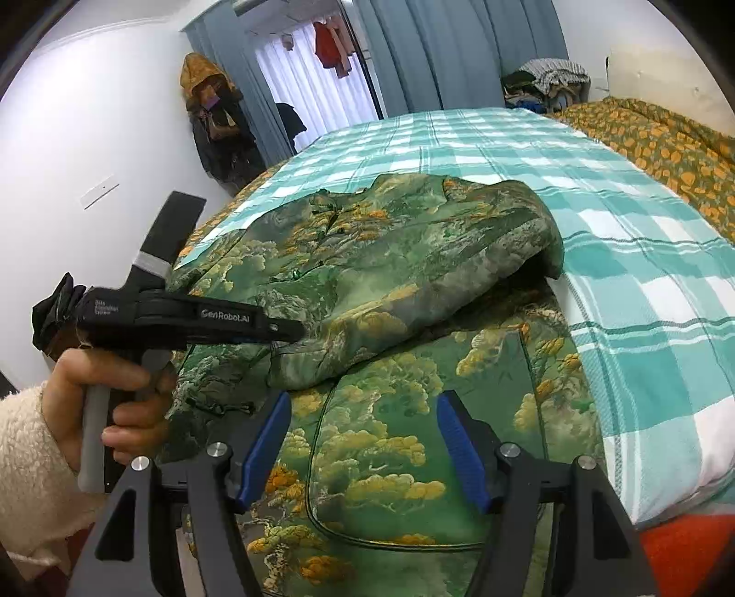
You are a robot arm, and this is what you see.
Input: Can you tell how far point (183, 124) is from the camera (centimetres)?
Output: 164.0
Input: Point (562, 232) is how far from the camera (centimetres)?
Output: 30.1
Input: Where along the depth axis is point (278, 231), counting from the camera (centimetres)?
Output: 47.7
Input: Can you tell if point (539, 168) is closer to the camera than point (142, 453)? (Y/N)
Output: N.
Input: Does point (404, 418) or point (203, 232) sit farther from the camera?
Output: point (203, 232)
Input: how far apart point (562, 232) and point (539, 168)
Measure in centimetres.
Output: 30.9
